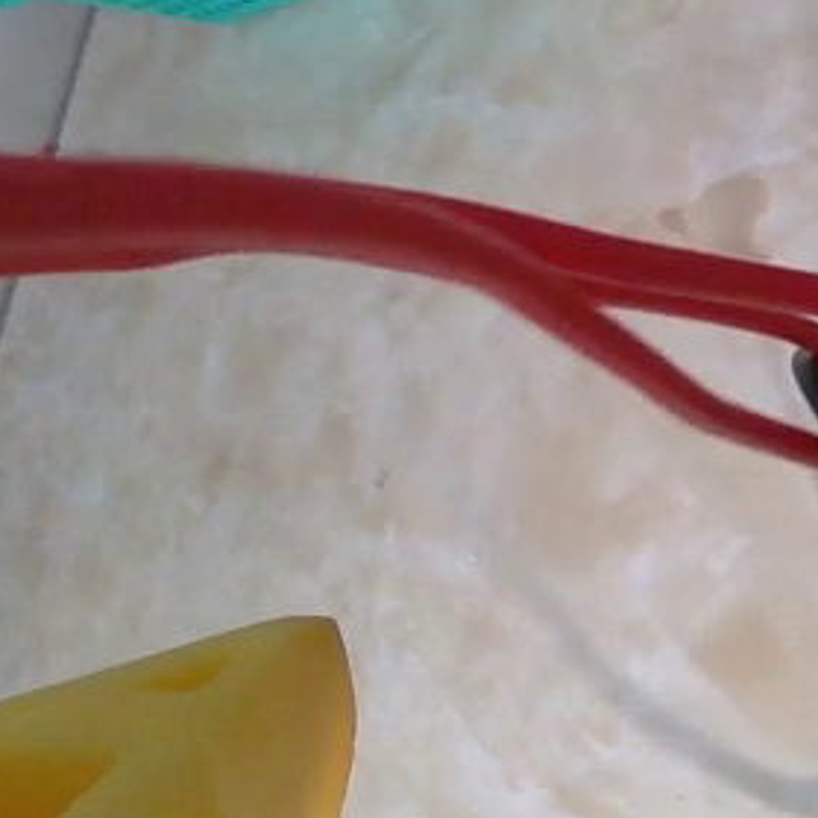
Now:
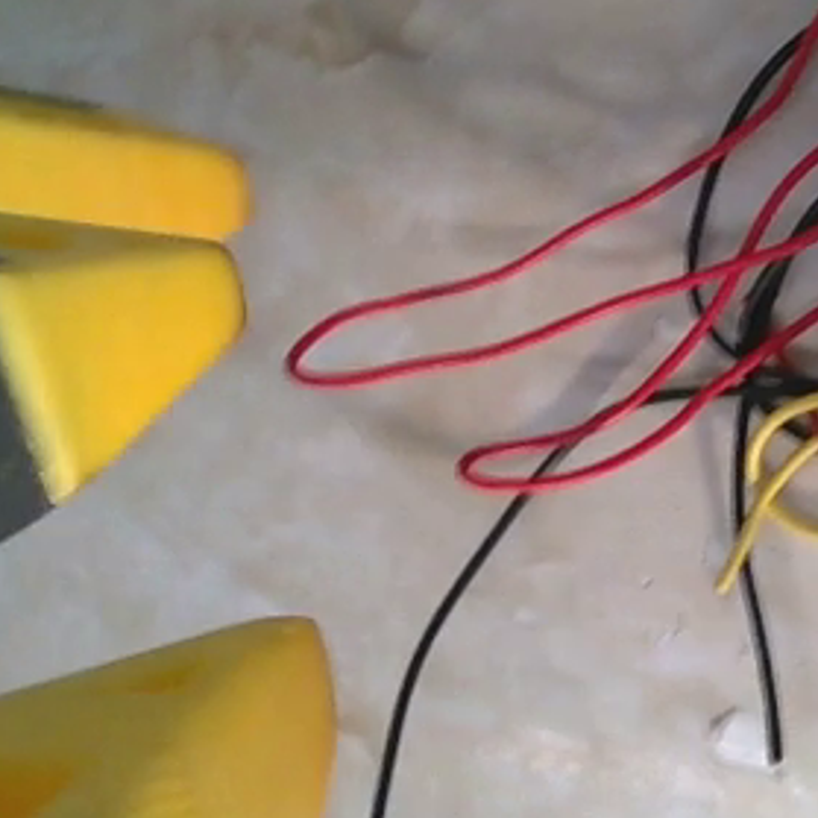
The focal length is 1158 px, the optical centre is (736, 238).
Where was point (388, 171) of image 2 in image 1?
[729, 371]
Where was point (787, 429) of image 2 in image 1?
out of view
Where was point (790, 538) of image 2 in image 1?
out of view
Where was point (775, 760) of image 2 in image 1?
out of view
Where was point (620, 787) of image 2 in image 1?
out of view
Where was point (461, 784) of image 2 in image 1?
out of view
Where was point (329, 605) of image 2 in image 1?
out of view
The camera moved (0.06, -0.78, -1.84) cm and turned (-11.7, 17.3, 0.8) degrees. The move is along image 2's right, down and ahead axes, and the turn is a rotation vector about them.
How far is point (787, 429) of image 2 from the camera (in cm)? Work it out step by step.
In image 1: out of view, so can't triangulate
Depth ~ 26.7 cm
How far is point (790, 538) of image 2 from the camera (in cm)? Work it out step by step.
In image 1: out of view, so can't triangulate
Depth ~ 26.6 cm
